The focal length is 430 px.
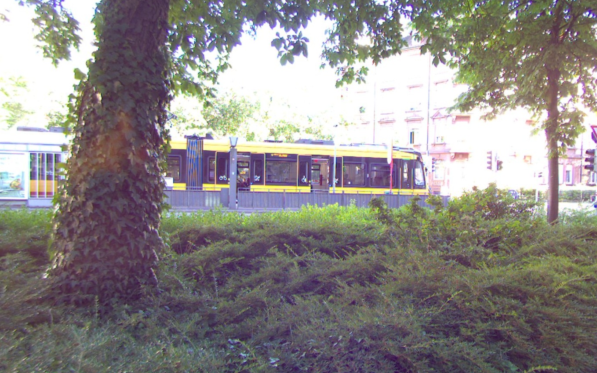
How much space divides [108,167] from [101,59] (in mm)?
792

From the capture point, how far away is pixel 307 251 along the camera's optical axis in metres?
5.03

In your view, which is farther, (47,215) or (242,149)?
(242,149)

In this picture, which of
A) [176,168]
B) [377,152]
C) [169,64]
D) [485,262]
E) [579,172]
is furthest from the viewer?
[579,172]

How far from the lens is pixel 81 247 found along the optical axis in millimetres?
3270

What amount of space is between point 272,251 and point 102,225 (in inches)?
71.7

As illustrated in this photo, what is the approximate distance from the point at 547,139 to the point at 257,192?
12789 millimetres

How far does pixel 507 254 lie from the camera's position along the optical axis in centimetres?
525

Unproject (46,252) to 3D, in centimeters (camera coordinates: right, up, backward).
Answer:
(-193, -49, -335)

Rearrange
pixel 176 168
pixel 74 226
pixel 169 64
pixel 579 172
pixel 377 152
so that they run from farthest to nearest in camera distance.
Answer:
pixel 579 172
pixel 377 152
pixel 176 168
pixel 169 64
pixel 74 226

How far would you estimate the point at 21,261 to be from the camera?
174 inches

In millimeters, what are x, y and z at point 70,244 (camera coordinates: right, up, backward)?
(-1700, -419, -3255)

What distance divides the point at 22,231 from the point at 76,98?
7.50 feet

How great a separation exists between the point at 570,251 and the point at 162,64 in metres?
4.93

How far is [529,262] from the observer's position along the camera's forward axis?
473cm

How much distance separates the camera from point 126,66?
345cm

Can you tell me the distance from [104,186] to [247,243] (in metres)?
2.15

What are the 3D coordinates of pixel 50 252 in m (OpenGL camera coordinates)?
(-1.91, -0.49, -3.36)

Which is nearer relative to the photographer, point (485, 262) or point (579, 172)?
point (485, 262)

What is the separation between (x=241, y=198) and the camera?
19.7 meters

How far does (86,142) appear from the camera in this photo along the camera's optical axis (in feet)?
11.0

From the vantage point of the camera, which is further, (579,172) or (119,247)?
(579,172)

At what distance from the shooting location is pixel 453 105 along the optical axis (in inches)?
476
